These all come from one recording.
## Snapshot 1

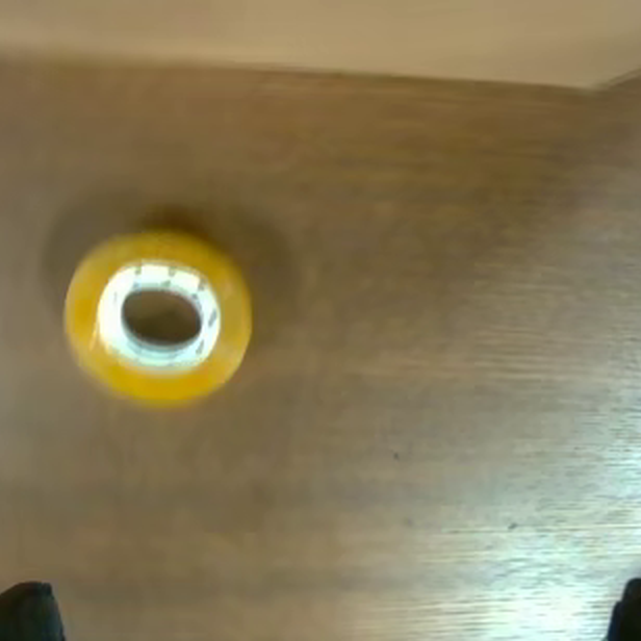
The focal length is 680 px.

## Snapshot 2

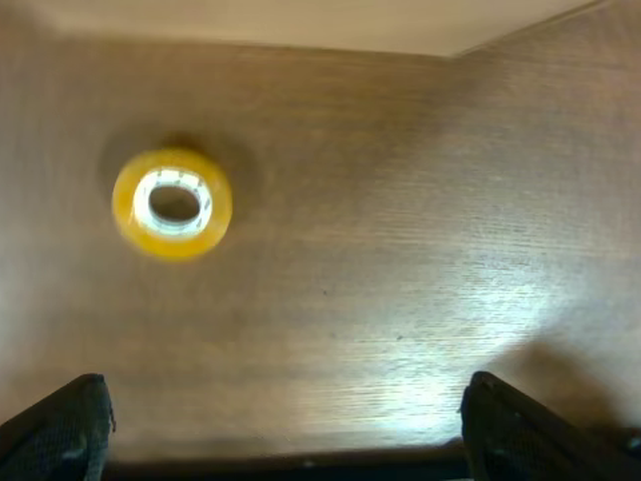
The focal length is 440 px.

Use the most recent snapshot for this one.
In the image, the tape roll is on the left.
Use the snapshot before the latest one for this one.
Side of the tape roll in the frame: left.
